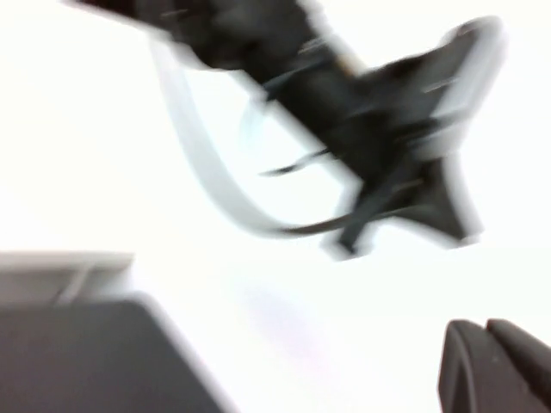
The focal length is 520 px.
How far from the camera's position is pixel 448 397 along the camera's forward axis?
0.11 m

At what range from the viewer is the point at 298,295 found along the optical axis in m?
0.72

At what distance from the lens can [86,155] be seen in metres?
1.03

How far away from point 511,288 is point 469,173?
0.428ft

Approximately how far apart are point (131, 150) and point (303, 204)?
39.3cm

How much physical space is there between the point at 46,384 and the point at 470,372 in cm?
64.3

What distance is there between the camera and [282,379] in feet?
2.37

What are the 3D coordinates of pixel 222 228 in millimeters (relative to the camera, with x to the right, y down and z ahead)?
(-72, 25, 815)

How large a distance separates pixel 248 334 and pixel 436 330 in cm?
28.3

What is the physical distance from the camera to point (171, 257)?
2.888ft

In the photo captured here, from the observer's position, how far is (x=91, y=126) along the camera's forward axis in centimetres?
102.0

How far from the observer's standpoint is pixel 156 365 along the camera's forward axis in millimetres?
746

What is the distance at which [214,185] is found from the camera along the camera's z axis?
2.670 feet

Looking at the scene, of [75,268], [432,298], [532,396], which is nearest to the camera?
[532,396]

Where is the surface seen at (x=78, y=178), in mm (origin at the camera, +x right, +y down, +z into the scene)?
(-374, -67, 1032)

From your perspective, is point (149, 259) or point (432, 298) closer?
point (432, 298)

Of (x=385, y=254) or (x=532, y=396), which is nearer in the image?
(x=532, y=396)

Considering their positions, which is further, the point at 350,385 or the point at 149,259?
the point at 149,259

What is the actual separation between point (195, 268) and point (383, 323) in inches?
13.17

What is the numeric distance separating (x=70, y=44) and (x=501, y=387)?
3.658 ft

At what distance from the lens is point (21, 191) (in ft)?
2.97

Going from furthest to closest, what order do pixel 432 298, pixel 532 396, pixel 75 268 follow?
pixel 75 268
pixel 432 298
pixel 532 396

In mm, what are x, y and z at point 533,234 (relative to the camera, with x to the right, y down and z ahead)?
(271, 23, 537)
